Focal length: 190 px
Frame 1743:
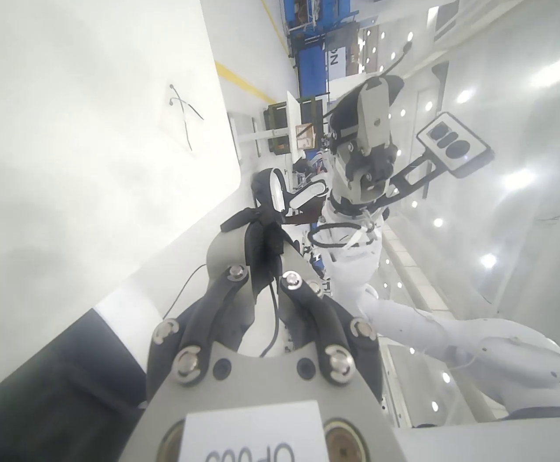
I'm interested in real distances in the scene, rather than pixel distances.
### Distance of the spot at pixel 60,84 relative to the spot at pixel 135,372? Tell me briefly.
roughly 25.9 inches

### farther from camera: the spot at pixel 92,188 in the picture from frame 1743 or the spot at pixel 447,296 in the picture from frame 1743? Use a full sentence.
That's the spot at pixel 447,296 in the picture from frame 1743.

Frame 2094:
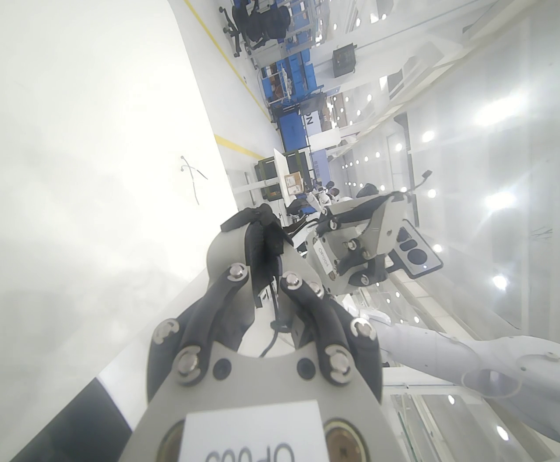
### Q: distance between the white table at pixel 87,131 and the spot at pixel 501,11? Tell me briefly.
Around 239.5 inches.

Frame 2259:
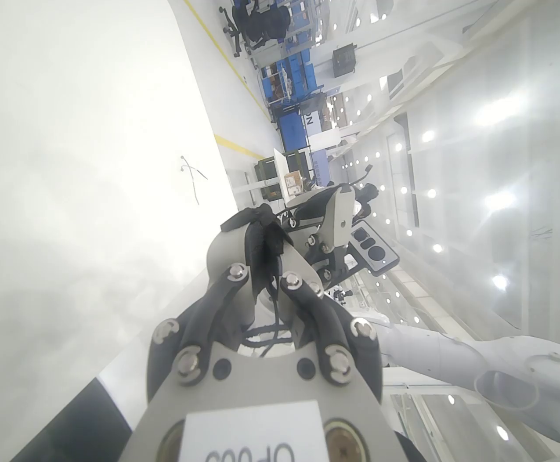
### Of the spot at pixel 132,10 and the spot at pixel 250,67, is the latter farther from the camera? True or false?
true

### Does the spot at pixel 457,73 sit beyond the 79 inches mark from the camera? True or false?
true

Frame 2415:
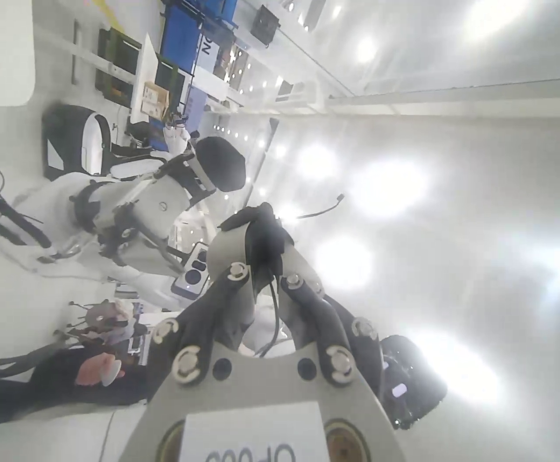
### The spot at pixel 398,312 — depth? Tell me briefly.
About 153.1 inches from the camera.

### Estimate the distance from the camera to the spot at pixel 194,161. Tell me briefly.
6.9 inches from the camera.

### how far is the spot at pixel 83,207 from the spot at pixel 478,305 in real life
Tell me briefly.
Close to 177.0 inches.

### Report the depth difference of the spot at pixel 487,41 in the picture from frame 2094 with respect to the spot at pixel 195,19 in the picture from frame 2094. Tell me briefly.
Estimated 61.5 inches.

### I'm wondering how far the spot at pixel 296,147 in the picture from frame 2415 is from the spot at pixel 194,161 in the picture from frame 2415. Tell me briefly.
Close to 241.2 inches.

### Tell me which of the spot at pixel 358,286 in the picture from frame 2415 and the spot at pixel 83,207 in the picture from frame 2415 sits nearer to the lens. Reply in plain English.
The spot at pixel 83,207 in the picture from frame 2415, I think.

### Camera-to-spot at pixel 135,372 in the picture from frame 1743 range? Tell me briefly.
20.4 inches, roughly.

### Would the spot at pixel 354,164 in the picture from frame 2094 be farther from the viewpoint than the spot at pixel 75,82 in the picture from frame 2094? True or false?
true

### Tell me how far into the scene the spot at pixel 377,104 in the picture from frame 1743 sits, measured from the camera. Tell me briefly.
That's 6.1 inches.

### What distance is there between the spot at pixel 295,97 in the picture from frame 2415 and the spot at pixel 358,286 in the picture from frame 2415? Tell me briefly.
The distance is about 206.2 inches.

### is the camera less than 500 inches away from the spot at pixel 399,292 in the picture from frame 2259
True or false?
true

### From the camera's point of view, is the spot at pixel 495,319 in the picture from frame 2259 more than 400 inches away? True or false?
false

